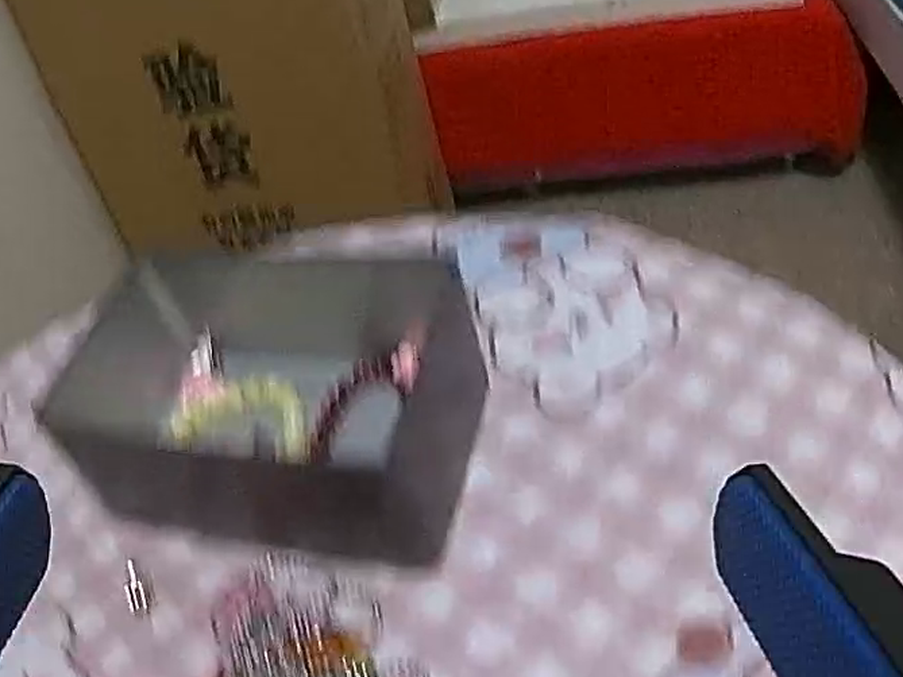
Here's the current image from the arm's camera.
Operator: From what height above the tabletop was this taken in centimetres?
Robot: 25.2
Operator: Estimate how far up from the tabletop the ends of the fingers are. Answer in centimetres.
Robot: 14.6
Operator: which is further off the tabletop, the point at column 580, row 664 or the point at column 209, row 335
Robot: point at column 209, row 335
